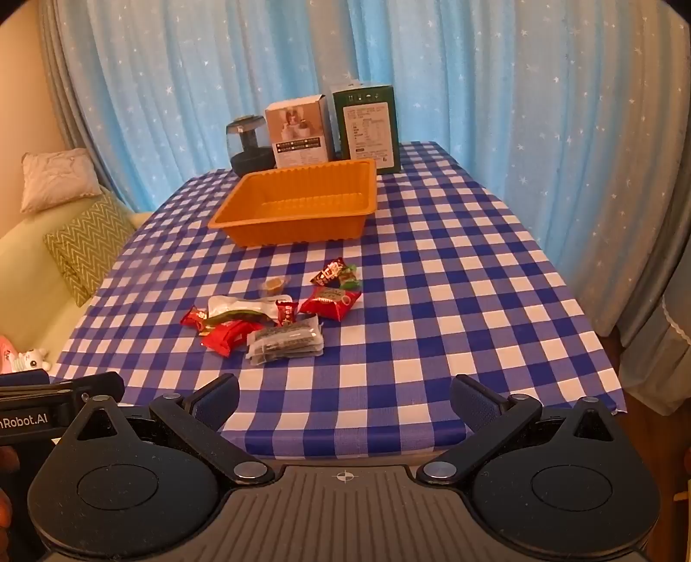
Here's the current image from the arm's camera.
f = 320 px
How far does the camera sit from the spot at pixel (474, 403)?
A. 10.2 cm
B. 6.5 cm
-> A
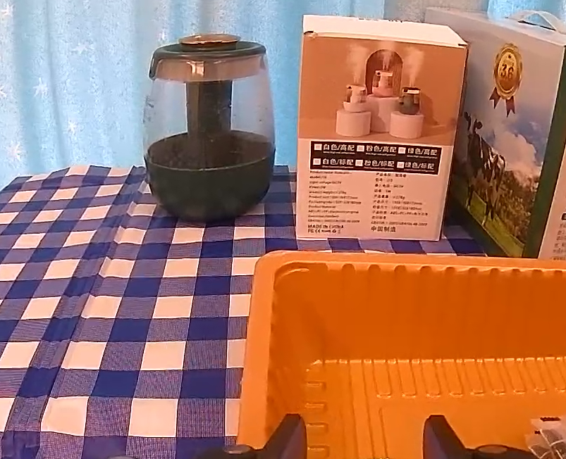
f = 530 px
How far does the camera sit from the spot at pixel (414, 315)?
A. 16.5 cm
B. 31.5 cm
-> B
